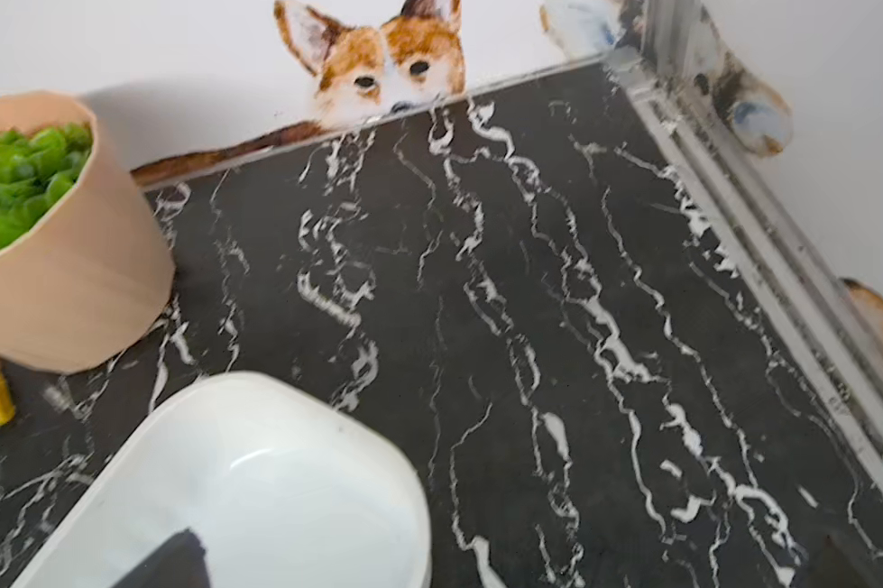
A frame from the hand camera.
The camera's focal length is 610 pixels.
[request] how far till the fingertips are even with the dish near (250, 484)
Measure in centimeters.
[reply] Close to 18.0 cm.
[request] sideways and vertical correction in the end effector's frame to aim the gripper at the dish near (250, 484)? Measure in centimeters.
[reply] It's 14.8 cm to the left and 19.1 cm down in the gripper's frame.
